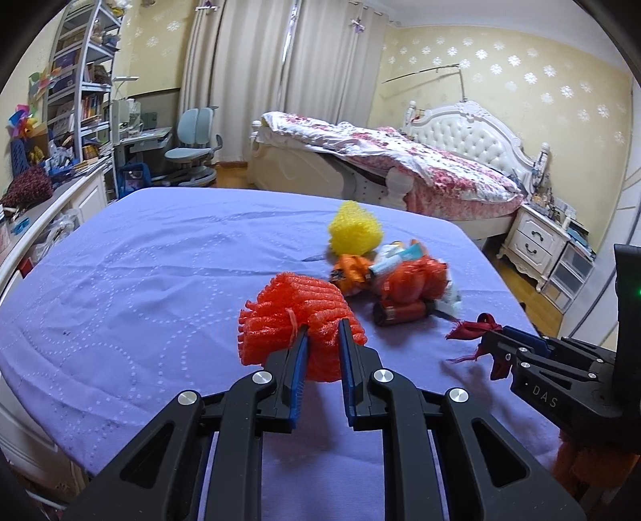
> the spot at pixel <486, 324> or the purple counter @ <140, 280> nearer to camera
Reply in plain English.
Going with the spot at pixel <486, 324>.
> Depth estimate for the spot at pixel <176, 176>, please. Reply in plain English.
It's 2.022 m away.
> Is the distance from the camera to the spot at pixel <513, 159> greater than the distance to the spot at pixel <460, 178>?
Yes
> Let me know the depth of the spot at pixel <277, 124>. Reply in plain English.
Roughly 1.532 m from the viewpoint.
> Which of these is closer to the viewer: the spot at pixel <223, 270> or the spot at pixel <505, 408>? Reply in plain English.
I'd say the spot at pixel <505, 408>.
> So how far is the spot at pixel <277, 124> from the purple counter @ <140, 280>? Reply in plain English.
Just about 1.685 m.
